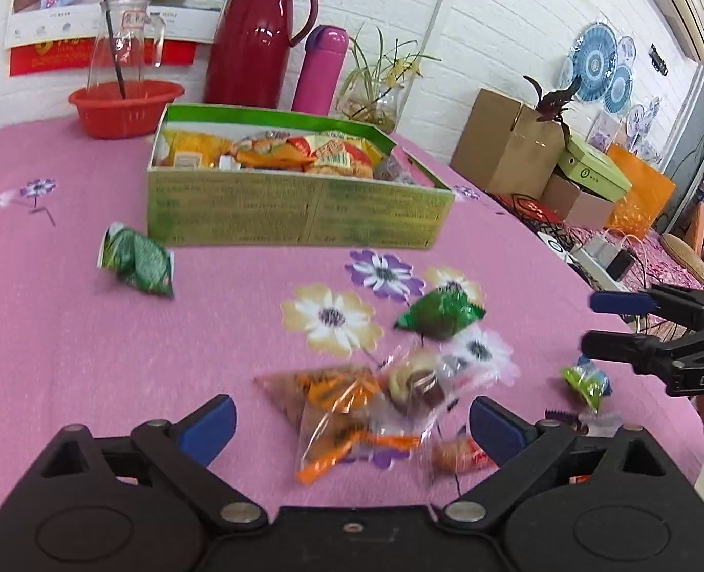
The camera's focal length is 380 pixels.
Input: How far is point (442,493) from where the picture was taken?
Output: Around 182 mm.
Input: Point to a can, then give the depth in millimetres. (Use 'None' if it's out of view.)
Output: None
Input: Does the photo show a green packet? Yes or no?
Output: Yes.
Input: Of point (500,65) and point (252,164), which sits deeper in the scene?
Output: I'd go with point (500,65).
Input: Locate a green box and estimate the distance from the camera (millimetres). (Use 'None' if it's out of view.)
Output: (293,211), 303 mm
